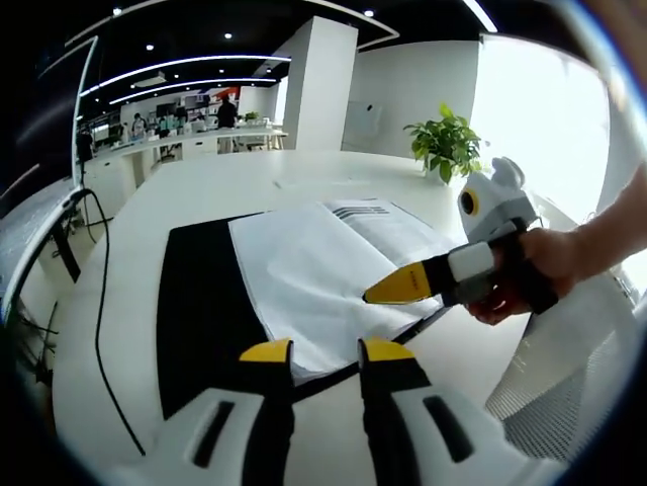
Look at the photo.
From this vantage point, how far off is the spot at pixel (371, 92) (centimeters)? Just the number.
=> 291.5
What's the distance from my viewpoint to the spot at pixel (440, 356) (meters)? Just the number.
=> 0.172
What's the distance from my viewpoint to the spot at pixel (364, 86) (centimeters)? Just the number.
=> 300.0
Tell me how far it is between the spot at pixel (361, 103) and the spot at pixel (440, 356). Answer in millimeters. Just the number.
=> 3738
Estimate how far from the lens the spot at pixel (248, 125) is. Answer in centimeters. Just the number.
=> 368.1
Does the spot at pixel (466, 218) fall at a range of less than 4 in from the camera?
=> No.
